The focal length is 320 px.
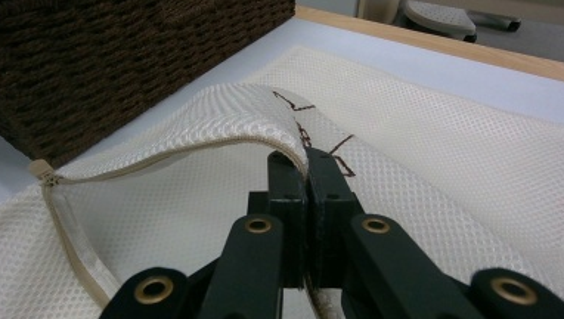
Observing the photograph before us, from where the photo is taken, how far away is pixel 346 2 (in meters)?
1.389

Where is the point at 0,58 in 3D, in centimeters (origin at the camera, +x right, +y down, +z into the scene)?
(-18.0, -6.5, 19.6)

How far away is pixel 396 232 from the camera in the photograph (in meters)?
0.069

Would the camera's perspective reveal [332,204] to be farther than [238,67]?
No

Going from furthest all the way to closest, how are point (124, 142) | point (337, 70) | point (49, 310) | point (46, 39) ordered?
1. point (337, 70)
2. point (124, 142)
3. point (46, 39)
4. point (49, 310)

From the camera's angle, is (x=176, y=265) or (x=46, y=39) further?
(x=46, y=39)

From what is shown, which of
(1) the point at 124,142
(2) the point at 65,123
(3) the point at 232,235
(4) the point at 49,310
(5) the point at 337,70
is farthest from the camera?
(5) the point at 337,70

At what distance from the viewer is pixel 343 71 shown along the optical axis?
333 millimetres

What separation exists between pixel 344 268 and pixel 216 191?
162 millimetres

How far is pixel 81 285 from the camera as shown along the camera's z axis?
0.176 meters

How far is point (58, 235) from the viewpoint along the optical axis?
184 millimetres

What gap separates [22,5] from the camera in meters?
0.194

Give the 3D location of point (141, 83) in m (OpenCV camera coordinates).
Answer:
(-0.128, -0.069, 0.284)

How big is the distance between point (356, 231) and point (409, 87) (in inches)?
10.79

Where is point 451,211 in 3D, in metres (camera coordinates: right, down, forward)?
(0.089, 0.027, 0.171)

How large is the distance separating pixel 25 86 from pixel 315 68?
25.2 cm

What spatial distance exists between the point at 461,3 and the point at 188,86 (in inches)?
49.43

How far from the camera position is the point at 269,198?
0.261 ft

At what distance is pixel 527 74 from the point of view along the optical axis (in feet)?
1.118

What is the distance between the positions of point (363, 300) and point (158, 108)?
0.285 m

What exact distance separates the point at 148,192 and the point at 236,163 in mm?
67

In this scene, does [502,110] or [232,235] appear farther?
[502,110]

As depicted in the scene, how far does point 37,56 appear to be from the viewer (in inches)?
8.32
